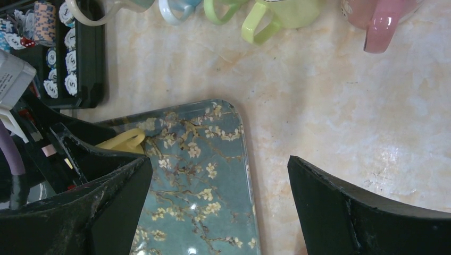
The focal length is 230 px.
From the spot where the gripper fingertips meet, where is the mug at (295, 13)? I want three numbers in centimeters, along the camera axes x right, y down, z forward.
=> (7.8, -14.3, 9.2)
Work out the vector from the gripper's fingertips to the handle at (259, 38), giving x, y, z in centimeters along the camera axes x right, y down, z forward.
=> (4.1, -12.0, 10.2)
